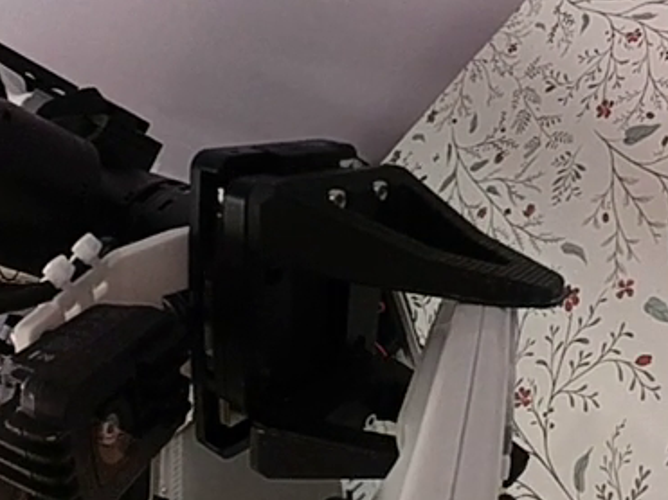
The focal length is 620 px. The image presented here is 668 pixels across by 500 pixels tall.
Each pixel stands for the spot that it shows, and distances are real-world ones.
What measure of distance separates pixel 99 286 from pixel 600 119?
42.1 cm

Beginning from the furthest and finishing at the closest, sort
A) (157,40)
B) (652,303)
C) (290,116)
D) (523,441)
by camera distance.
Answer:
(290,116) > (157,40) > (523,441) > (652,303)

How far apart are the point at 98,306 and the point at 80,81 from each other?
2.045ft

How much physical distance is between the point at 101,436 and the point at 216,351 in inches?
2.41

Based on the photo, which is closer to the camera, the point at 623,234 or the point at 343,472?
the point at 343,472

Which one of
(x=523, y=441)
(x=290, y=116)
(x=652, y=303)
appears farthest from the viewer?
(x=290, y=116)

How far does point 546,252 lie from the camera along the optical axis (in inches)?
17.58

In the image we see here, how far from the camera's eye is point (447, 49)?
0.705 m

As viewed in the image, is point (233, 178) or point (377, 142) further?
point (377, 142)

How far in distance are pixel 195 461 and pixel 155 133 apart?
0.436m

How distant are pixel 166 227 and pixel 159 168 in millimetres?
584

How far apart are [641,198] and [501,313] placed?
306mm

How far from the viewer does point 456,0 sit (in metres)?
0.669

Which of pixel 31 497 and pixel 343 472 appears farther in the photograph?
pixel 343 472

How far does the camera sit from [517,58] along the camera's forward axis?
584mm

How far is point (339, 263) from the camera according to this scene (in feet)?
0.508

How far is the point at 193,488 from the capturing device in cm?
77.7

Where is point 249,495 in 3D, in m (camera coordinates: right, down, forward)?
(-0.099, 0.273, 0.649)

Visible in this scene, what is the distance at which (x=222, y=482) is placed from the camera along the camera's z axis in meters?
0.714

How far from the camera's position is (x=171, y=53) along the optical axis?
676 millimetres

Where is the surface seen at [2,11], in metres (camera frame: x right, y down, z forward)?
(-0.393, -0.265, 0.610)

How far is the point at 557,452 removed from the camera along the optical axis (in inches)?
14.26

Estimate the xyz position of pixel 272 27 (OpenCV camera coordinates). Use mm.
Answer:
(-74, -252, 672)
